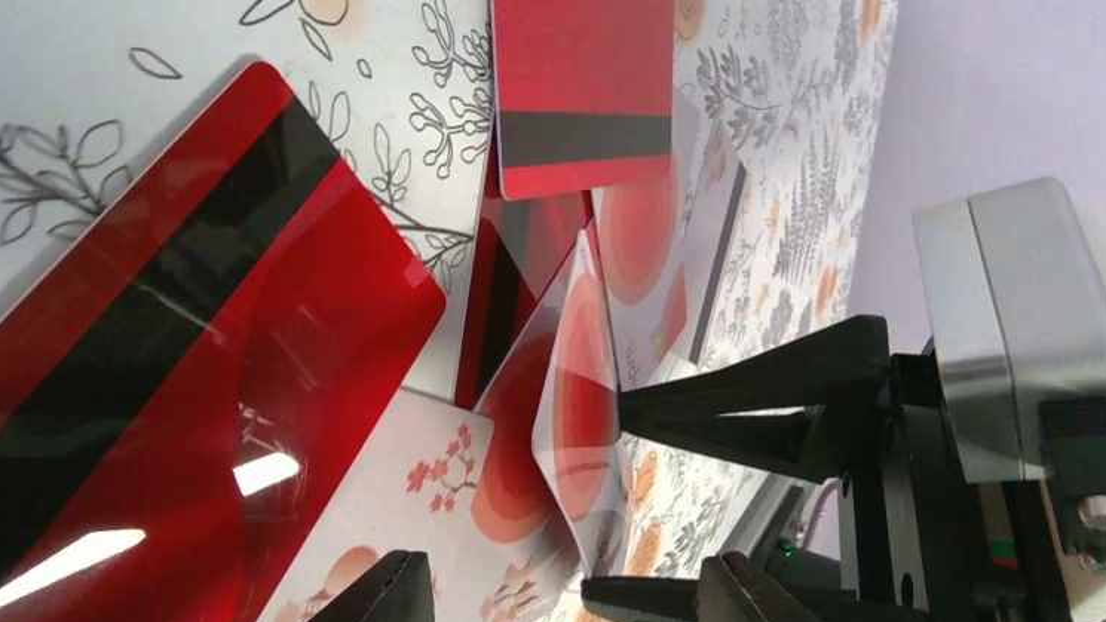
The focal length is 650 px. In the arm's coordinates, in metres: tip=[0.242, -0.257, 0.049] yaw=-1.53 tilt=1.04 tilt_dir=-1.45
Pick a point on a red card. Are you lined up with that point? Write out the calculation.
Red card: pixel (210, 345)
Going straight down, the gripper lands at: (361, 503)
Gap right in the image ~ -0.021 m
Gap up in the image ~ 0.038 m
Image right, in the arm's axes = (cos(yaw), sin(yaw)) = (cos(-1.53), sin(-1.53)) = (0.041, -0.999)
Image up, in the arm's axes = (-sin(yaw), cos(yaw)) = (0.999, 0.041)
Move = gap right * image right + gap up * image up = -0.021 * (0.041, -0.999) + 0.038 * (0.999, 0.041) = (0.037, 0.023) m
New position = tip + move = (0.242, -0.257) + (0.037, 0.023) = (0.279, -0.234) m
Length of the move = sqrt(0.037**2 + 0.023**2) = 0.044 m
Lined up (within 0.02 m)? 0.044 >= 0.02, so no
